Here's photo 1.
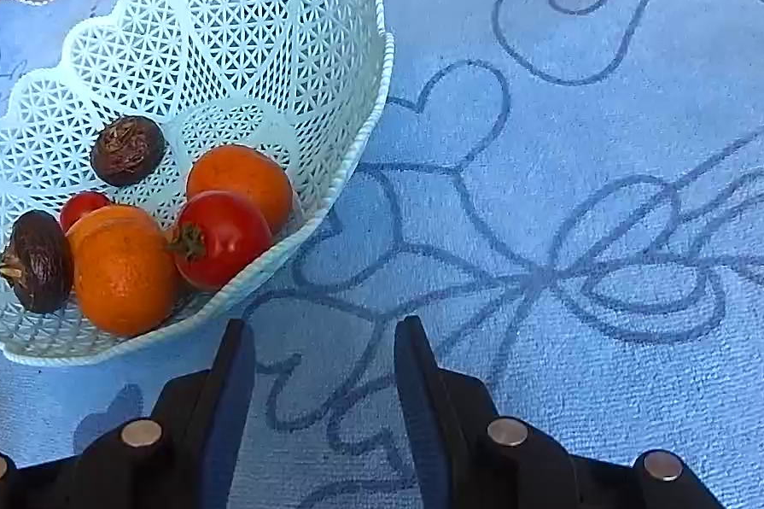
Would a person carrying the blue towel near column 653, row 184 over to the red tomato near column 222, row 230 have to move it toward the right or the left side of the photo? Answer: Left.
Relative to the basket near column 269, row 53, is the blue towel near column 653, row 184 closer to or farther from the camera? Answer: Closer.
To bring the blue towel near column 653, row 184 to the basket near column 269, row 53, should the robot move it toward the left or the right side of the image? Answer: Left.
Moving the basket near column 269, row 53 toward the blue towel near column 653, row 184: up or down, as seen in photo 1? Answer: Down.
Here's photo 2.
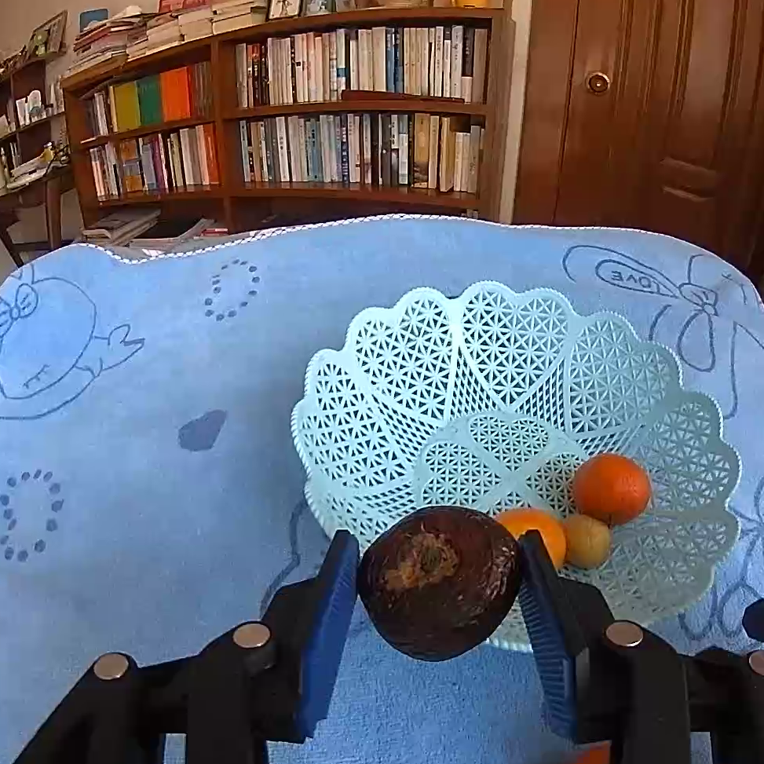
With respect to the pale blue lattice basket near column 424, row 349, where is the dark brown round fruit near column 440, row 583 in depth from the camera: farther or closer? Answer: Closer.
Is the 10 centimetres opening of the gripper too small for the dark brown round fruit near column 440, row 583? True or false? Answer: False.
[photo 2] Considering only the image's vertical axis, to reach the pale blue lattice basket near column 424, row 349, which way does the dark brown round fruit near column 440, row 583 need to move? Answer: Up.
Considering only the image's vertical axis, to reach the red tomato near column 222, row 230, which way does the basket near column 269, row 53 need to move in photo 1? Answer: Down.
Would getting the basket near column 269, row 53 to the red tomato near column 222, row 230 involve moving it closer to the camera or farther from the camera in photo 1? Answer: Closer.
